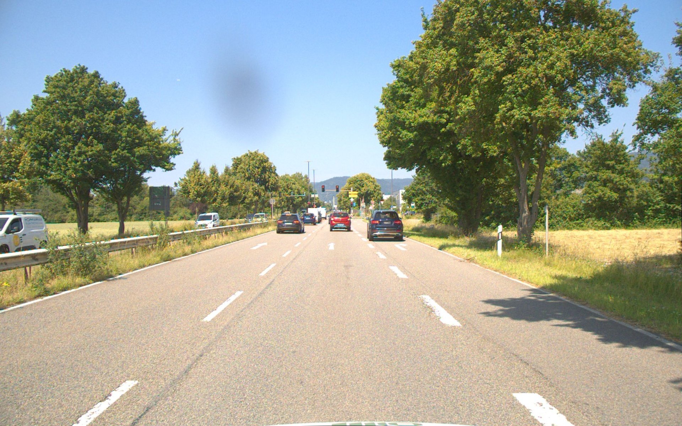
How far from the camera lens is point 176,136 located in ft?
178

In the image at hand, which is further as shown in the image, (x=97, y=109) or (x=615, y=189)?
(x=615, y=189)

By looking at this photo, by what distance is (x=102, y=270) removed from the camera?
13315 mm

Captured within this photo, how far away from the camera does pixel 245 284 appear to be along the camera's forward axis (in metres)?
12.2

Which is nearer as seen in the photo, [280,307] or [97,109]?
[280,307]

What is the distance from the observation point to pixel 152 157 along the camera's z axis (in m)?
49.5

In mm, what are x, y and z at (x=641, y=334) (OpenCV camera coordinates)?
(3710, 1503, 7222)

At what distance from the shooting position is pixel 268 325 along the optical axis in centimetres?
786

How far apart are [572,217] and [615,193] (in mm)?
5462

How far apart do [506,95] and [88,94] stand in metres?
37.3

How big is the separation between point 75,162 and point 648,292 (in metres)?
41.2

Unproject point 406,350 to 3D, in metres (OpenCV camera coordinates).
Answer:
(0.68, 1.52, 6.48)

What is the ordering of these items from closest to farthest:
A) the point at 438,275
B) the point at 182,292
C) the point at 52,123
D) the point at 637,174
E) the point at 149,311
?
the point at 149,311, the point at 182,292, the point at 438,275, the point at 52,123, the point at 637,174

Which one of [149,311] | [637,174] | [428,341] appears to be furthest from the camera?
[637,174]

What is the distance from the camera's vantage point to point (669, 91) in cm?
2063

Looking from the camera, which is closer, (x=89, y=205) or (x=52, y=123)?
(x=52, y=123)

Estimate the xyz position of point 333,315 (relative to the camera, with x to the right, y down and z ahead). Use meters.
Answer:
(-0.20, 1.50, 8.52)

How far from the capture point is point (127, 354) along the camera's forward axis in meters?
6.26

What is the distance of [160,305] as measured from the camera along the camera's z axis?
9461 mm

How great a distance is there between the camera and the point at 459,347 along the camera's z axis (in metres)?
6.65

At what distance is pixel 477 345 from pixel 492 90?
46.5 feet

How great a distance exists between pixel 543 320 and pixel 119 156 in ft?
140

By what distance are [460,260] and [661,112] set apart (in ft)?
33.8
